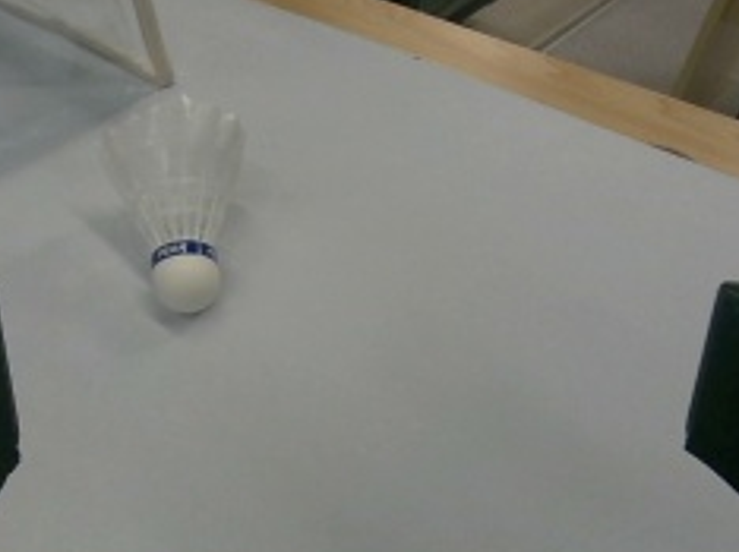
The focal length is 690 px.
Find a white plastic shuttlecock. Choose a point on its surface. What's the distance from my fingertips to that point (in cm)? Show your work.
Where the fingertips would meet: pixel (356, 361), depth ~ 11.2 cm
White plastic shuttlecock: pixel (175, 140), depth ~ 26.6 cm
Ahead = object depth - fingertip depth = 26.6 - 11.2 = 15.4 cm
Right of the fingertips ~ -5.8 cm
Down from the fingertips ~ -7.7 cm
Total distance = sqrt(ahead**2 + right**2 + down**2) = sqrt(15.4**2 + (-5.8)**2 + (-7.7)**2) = 18.2 cm
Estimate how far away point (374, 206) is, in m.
0.319
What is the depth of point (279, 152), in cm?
34.6
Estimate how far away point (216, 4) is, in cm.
46.1
